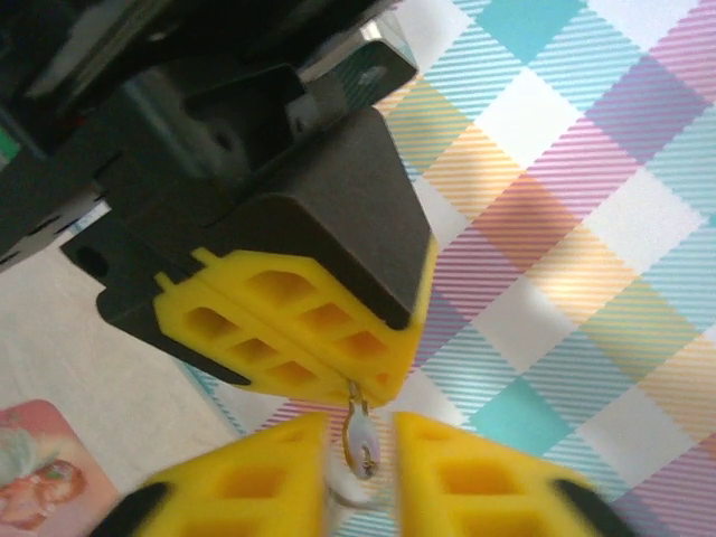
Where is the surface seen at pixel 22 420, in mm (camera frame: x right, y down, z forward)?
(-253, 115, 335)

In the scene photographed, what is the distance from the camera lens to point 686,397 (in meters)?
0.494

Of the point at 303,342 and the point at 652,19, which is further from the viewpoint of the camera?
the point at 652,19

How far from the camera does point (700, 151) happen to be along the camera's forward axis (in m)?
0.484

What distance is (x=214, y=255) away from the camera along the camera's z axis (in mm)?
67

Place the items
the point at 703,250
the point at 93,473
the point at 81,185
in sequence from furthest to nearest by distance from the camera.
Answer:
the point at 703,250 > the point at 93,473 > the point at 81,185

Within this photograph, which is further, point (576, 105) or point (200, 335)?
point (576, 105)

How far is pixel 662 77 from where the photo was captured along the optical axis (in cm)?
49.3

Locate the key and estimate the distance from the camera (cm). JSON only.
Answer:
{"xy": [360, 434], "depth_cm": 9.7}

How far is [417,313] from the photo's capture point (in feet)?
0.273

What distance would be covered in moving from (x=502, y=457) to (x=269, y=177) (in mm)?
59

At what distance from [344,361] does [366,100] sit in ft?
0.338

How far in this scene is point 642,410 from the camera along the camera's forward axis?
507mm

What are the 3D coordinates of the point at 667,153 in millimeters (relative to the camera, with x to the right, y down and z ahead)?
(356, -132, 493)

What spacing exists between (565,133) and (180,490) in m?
0.571

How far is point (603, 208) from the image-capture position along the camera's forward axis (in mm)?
512

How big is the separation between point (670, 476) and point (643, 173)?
349 millimetres

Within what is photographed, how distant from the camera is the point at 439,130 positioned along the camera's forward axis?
0.562 metres
